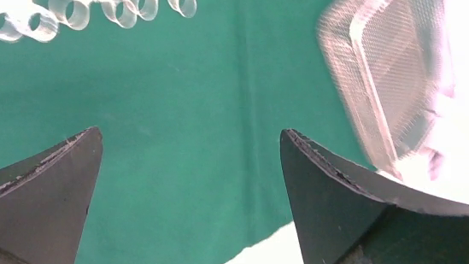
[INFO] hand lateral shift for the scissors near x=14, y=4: left by 6.0 inches
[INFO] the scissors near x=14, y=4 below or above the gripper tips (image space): above
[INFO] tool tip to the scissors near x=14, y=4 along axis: 5.9 inches
